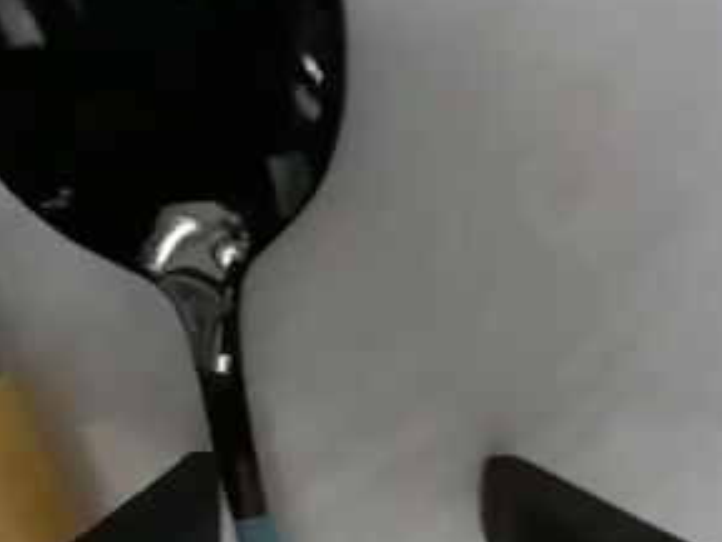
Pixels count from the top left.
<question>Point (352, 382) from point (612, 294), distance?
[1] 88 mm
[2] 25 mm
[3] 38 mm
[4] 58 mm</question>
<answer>[3]</answer>
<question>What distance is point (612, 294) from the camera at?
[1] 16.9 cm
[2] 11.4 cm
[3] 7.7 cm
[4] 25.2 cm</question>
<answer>[2]</answer>
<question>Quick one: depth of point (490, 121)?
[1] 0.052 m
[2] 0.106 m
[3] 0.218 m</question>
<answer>[2]</answer>
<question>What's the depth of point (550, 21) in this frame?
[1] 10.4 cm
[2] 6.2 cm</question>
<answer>[1]</answer>
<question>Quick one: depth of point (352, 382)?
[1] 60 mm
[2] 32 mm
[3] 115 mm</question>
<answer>[3]</answer>
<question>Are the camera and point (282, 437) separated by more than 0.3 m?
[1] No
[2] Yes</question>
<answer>[1]</answer>
